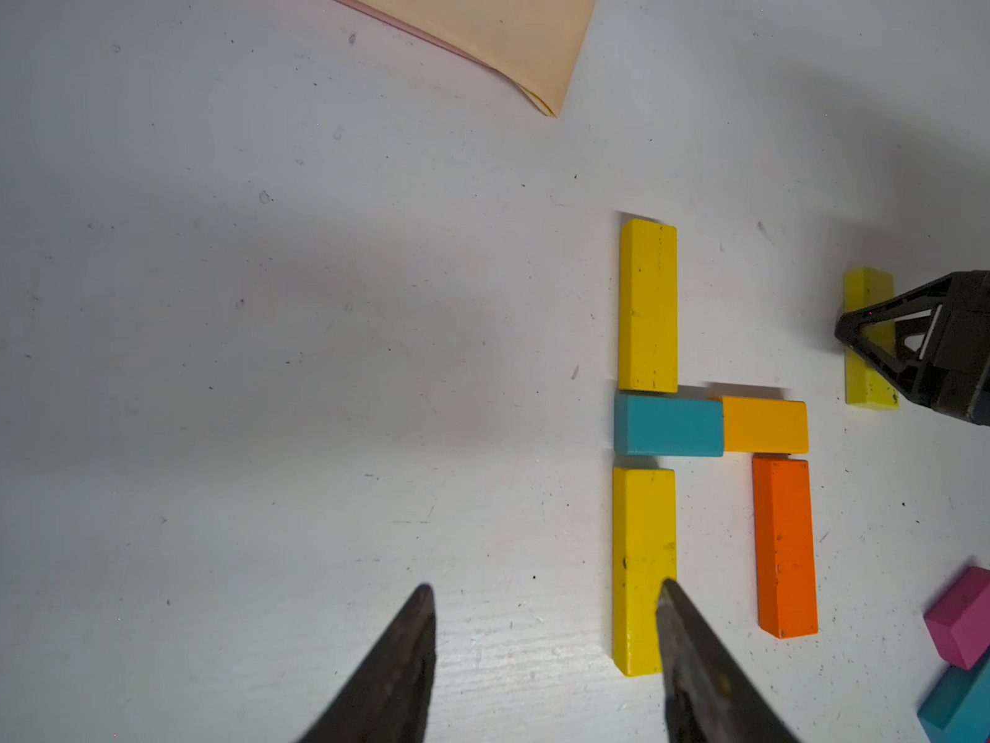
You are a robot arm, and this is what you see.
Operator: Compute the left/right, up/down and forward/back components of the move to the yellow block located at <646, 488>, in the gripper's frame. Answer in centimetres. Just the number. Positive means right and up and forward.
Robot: (5.3, -6.1, 10.1)
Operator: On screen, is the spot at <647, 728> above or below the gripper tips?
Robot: Below.
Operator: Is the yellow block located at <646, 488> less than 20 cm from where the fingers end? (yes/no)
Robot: Yes.
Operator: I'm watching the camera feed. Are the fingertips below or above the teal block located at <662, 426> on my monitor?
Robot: Below.
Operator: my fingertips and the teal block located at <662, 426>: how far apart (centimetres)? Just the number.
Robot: 14.2
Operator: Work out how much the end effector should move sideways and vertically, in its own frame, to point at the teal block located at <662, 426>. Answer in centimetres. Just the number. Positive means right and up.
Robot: (6.4, -3.9)
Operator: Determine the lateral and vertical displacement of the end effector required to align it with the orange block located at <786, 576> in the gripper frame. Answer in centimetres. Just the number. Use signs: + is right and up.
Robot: (13.6, -11.6)
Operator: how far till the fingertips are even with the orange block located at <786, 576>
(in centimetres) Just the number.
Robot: 9.5
